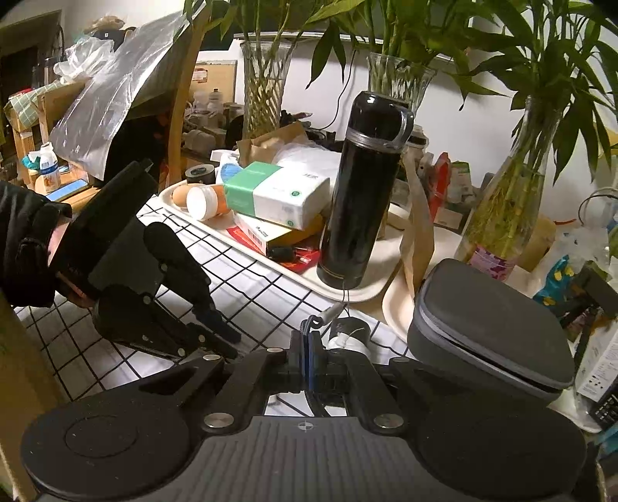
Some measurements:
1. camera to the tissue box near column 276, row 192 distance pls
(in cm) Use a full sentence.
Looking through the camera, the tissue box near column 276, row 192 is about 37.6 cm away.
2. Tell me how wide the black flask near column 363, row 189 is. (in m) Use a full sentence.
The width of the black flask near column 363, row 189 is 0.063 m.
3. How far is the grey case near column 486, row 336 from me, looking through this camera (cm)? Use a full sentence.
Relative to the camera, the grey case near column 486, row 336 sits at a depth of 23.4 cm.
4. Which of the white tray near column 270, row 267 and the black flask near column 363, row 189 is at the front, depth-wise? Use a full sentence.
When the white tray near column 270, row 267 and the black flask near column 363, row 189 are compared by distance to the camera, the closer is the black flask.
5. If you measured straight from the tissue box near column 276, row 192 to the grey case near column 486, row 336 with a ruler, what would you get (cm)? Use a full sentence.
In the real scene, the tissue box near column 276, row 192 and the grey case near column 486, row 336 are separated by 30.5 cm, point to point.
